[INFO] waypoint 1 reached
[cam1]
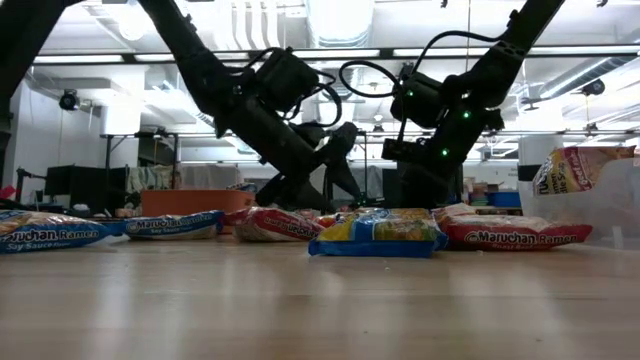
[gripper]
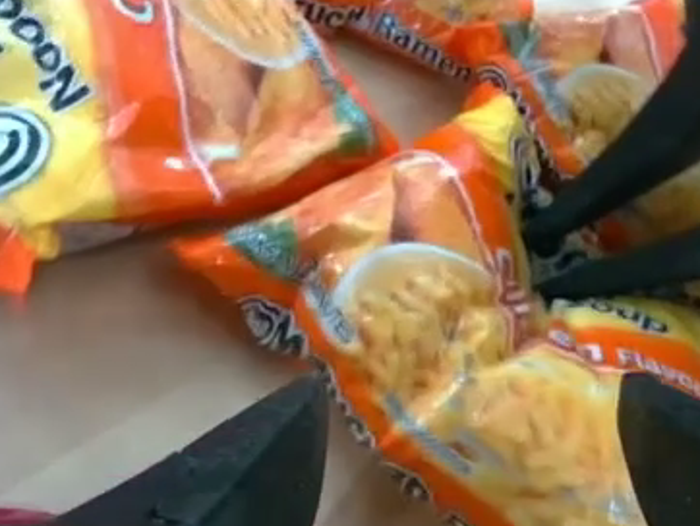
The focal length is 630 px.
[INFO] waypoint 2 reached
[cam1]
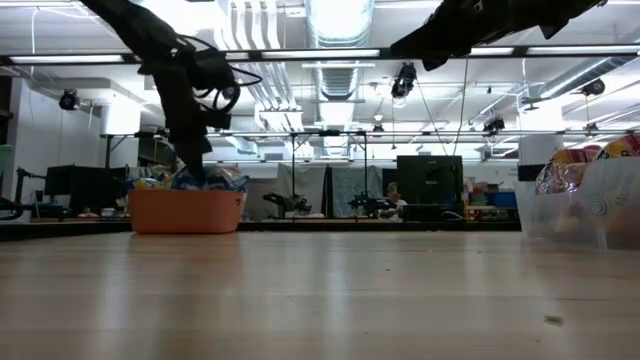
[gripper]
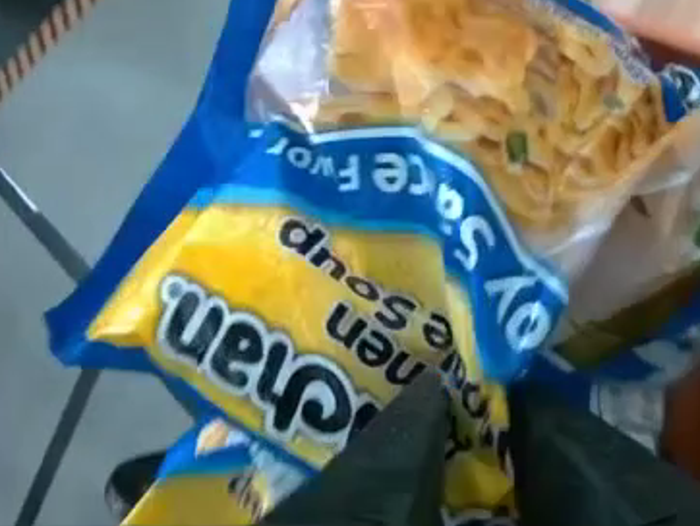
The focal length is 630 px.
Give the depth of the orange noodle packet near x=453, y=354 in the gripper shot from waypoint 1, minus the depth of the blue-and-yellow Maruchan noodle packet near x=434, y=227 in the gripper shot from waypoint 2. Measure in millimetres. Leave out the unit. 36
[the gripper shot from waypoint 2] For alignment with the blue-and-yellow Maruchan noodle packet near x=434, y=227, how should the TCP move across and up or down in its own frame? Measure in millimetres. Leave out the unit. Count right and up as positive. -8, +30
